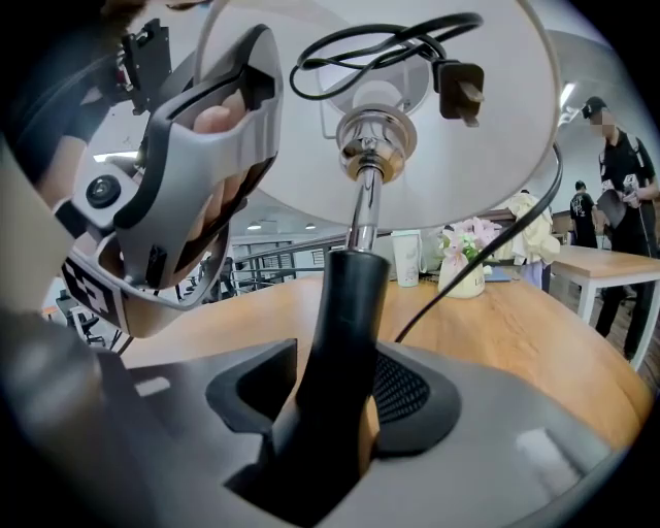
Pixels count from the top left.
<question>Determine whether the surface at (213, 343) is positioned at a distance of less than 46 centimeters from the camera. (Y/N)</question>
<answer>Y</answer>
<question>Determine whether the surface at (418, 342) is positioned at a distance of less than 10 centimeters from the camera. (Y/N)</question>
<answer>N</answer>
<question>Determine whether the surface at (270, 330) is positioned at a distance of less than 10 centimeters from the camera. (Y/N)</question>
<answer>N</answer>
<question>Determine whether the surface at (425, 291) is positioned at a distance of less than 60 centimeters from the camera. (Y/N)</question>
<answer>Y</answer>
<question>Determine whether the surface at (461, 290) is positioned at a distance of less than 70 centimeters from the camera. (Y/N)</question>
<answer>Y</answer>
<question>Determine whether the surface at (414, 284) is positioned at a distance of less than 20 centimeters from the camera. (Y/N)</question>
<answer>N</answer>
